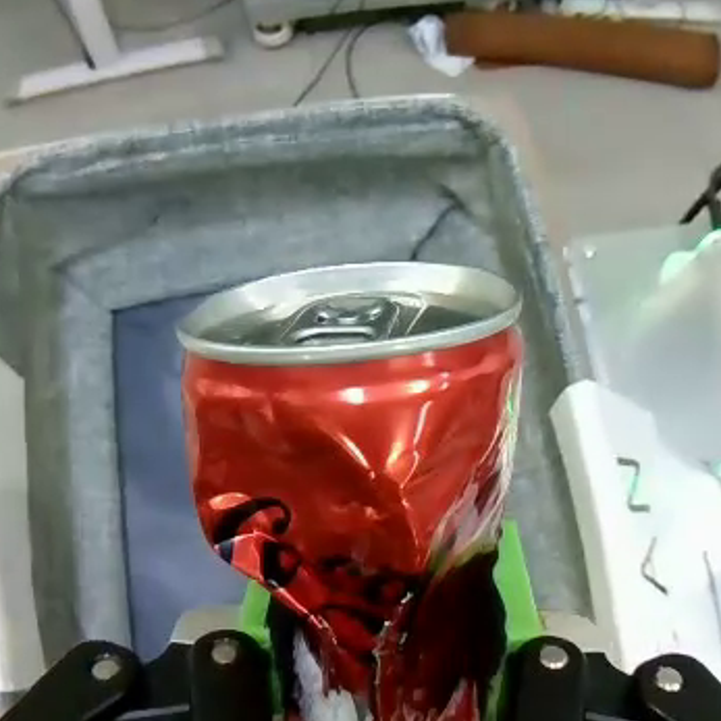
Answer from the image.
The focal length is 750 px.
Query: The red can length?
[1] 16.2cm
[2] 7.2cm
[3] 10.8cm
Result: [2]
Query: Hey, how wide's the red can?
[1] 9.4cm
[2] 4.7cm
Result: [2]
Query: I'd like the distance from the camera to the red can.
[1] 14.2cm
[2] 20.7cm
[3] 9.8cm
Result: [3]
